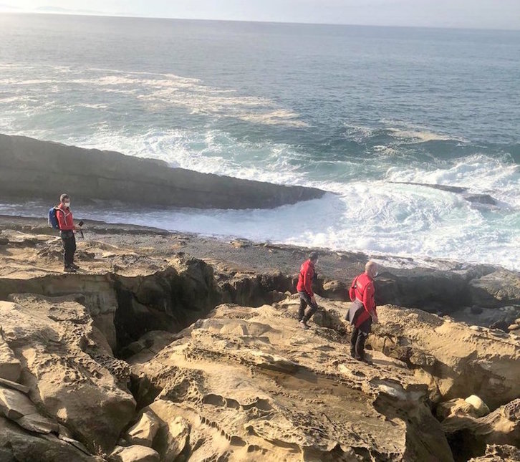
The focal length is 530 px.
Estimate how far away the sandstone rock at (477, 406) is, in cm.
707.8
